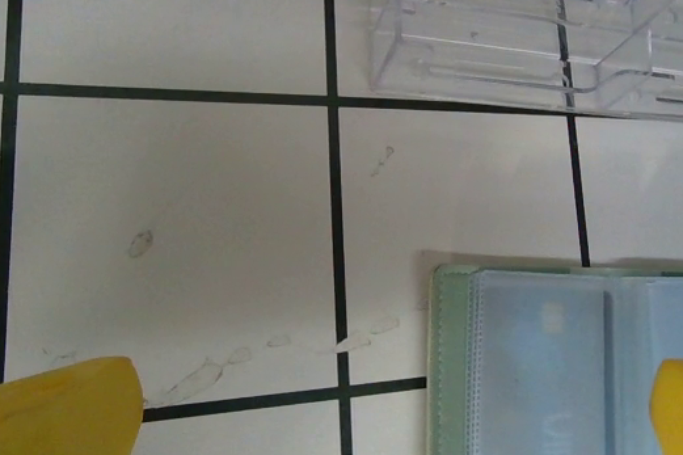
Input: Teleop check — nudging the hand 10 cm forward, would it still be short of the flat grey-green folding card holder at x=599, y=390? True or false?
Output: false
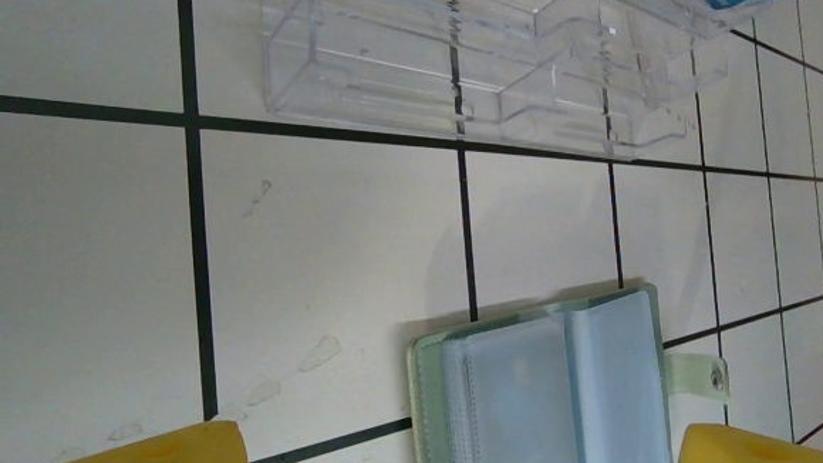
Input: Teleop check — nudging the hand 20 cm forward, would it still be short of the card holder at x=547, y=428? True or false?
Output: false
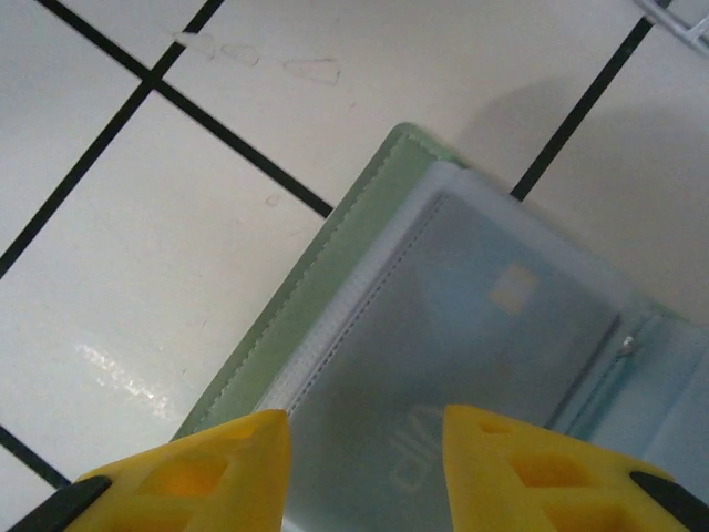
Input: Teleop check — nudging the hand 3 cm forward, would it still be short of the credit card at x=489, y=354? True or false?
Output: false
